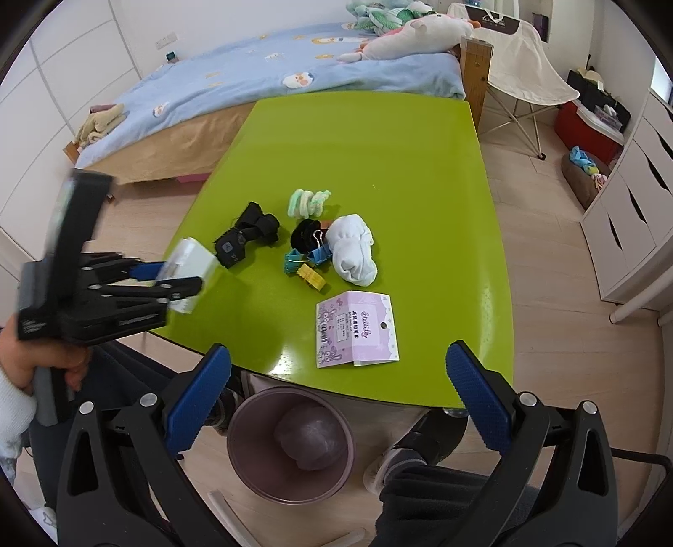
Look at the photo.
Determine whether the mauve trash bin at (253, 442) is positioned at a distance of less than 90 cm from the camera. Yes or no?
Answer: yes
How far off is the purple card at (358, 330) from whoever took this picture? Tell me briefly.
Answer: Approximately 21.2 cm.
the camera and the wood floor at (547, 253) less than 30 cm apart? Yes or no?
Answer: no
